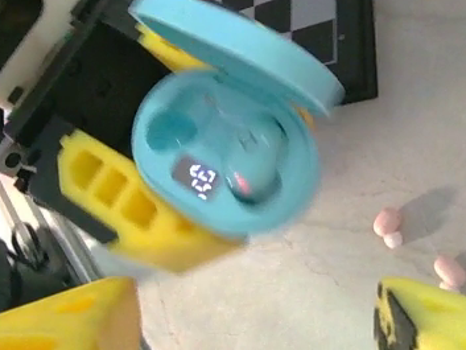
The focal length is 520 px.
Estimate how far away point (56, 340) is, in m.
0.069
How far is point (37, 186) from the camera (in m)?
0.167
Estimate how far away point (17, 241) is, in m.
0.582
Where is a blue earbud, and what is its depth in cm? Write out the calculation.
Position in the image: (250, 169)
Edge pixels: (244, 200), (264, 118)
Span in the image = sqrt((264 - 244)^2 + (200 - 118)^2) = 84 px
Actual span: about 2.2 cm
Distance = focal length * actual span / span in the image = 520 * 2.2 / 84 = 13.6 cm
